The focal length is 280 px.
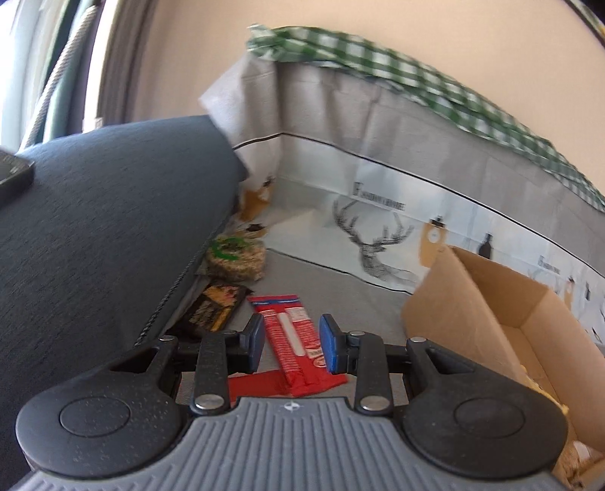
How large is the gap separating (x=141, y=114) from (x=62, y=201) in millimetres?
790

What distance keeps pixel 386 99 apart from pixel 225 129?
34.4cm

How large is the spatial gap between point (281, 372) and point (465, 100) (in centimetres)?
67.3

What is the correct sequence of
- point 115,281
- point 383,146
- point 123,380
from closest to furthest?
point 123,380
point 115,281
point 383,146

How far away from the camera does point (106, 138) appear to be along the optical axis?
8.03 inches

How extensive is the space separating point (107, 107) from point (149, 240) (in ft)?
2.299

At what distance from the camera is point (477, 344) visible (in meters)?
0.218

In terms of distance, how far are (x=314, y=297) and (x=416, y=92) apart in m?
0.480

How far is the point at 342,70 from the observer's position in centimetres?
49.0

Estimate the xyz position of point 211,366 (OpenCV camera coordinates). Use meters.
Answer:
(-0.024, 0.034, 0.076)

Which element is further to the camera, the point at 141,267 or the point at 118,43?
the point at 118,43

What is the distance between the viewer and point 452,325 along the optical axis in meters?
0.271

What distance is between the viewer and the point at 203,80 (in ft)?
2.175

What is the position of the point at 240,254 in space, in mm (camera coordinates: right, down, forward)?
(-72, 3, 378)

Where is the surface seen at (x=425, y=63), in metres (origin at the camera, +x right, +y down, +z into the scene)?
(0.354, -0.508, 0.568)

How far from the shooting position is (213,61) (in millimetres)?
635

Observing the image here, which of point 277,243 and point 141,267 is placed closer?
point 141,267

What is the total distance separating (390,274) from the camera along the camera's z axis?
49.5 cm

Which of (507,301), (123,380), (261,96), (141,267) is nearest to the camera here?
(123,380)

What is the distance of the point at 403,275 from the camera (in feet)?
1.657

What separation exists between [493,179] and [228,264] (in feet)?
2.125

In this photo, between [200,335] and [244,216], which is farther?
[244,216]

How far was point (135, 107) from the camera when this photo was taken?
70.1 cm
